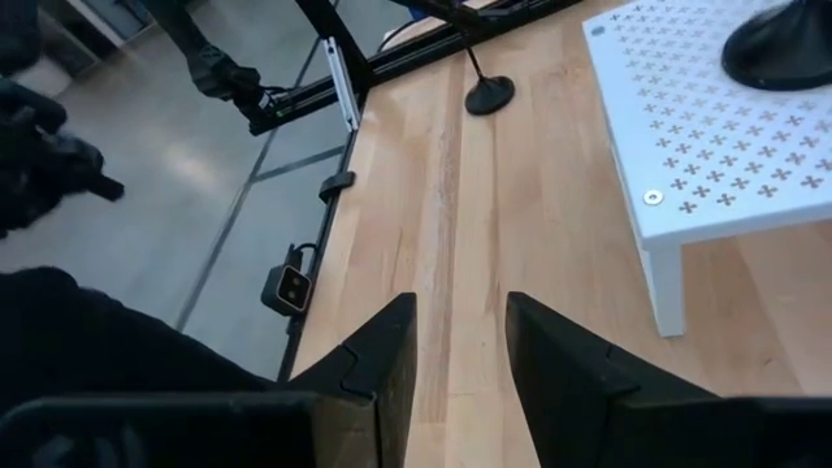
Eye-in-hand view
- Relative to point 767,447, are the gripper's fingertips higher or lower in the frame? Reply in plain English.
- In the frame, the gripper's fingertips appear higher than point 767,447.
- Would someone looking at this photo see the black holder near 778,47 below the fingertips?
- No.
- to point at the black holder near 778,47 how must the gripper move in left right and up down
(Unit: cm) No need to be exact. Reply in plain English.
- Translate 18 centimeters right and 7 centimeters up.
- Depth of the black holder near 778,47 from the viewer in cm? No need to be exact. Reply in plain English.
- It's 22 centimeters away.
